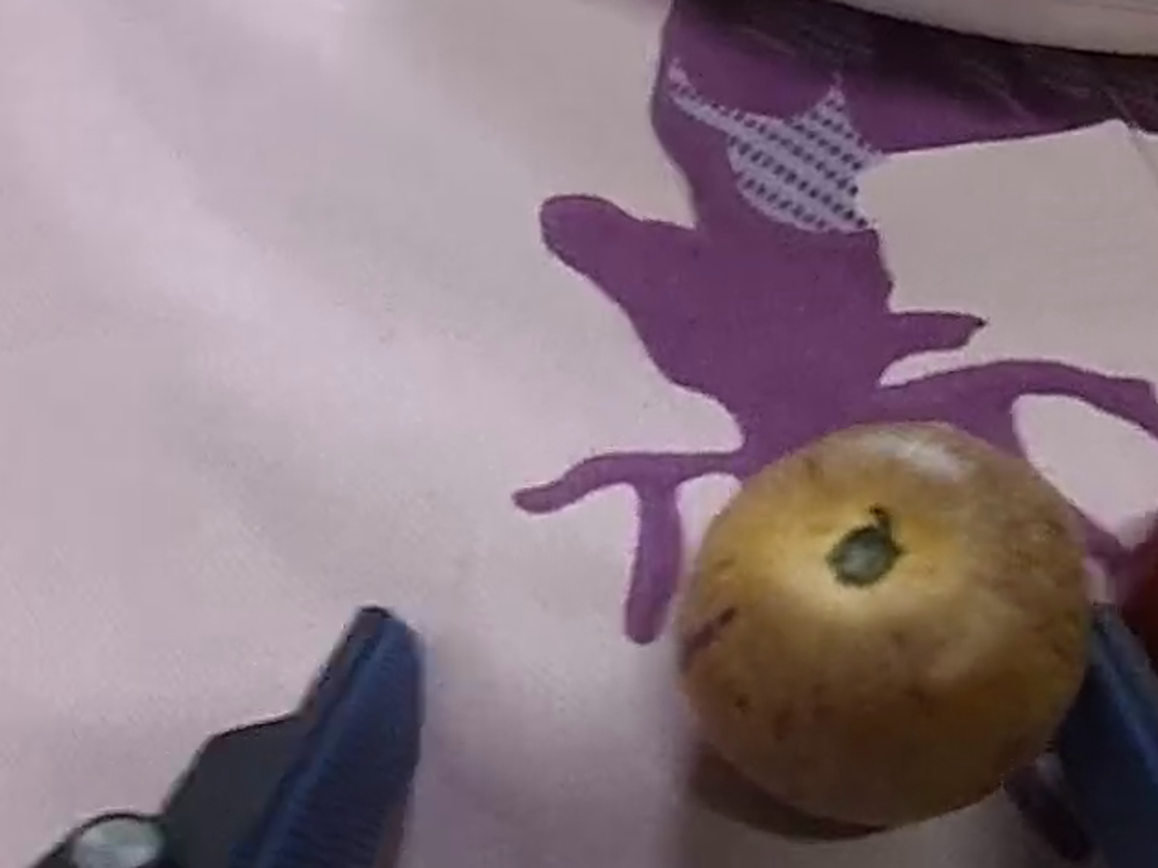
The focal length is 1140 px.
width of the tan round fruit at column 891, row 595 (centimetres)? 3.8
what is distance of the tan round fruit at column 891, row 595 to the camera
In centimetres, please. 9.4
